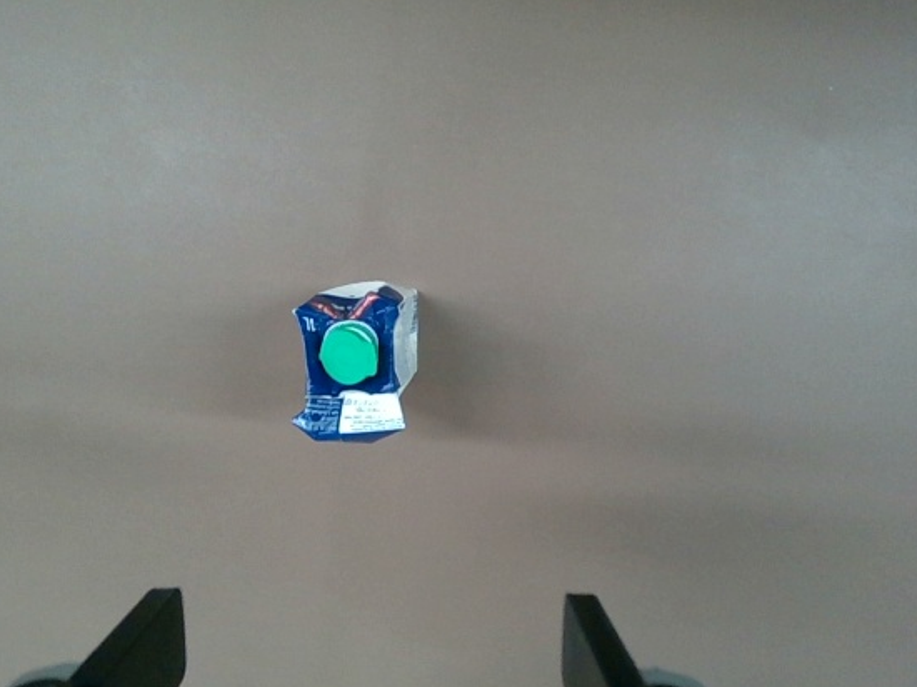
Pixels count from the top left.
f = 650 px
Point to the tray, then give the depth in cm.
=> I'd need a view that shows the tray, and this one doesn't.
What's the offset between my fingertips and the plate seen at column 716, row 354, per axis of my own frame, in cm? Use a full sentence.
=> The camera can't see the plate from here.
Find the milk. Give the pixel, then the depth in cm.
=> column 355, row 362, 34.8 centimetres
